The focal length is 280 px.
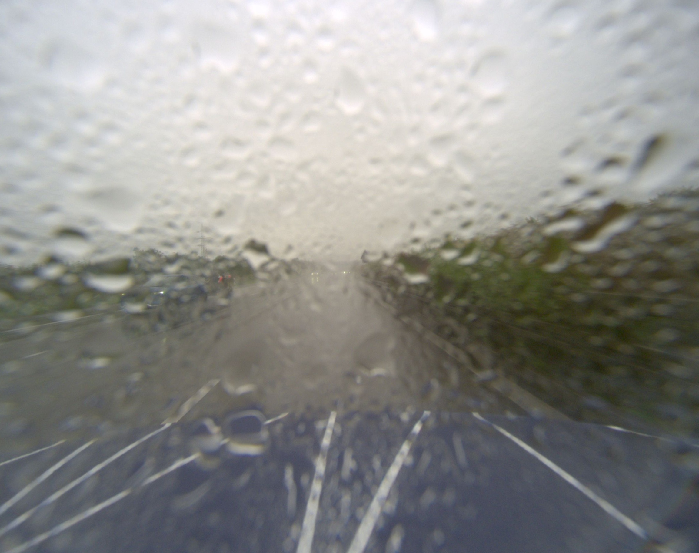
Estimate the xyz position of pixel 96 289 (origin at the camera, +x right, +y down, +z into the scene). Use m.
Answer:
(-18.88, 1.00, 19.40)

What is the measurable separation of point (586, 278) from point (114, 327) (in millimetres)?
12258

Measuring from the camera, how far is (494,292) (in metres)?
4.37

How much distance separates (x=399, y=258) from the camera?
15217 mm

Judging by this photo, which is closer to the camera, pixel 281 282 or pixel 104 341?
pixel 104 341

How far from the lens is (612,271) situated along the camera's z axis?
12.8 feet

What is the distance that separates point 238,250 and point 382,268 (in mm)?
42302

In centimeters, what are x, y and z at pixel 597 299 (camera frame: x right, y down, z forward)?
(300, 28, 356)

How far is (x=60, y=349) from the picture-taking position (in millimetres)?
6118

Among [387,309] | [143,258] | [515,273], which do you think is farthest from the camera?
[143,258]

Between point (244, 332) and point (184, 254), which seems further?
point (184, 254)

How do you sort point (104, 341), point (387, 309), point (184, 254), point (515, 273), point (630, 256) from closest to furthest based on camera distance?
point (630, 256)
point (515, 273)
point (104, 341)
point (387, 309)
point (184, 254)

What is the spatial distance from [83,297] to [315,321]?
19848 mm

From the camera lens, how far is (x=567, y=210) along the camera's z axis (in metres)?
4.18

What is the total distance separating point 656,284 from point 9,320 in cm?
1956

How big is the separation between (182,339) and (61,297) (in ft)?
56.1

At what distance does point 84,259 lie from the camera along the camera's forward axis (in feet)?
67.4

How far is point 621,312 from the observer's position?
3324mm

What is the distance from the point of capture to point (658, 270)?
11.7ft

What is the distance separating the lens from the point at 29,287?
51.5 feet

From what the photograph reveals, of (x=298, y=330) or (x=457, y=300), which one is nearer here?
(x=457, y=300)

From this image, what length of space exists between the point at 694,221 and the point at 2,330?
972 inches

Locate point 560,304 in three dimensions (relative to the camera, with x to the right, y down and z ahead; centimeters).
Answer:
(266, 36, 369)
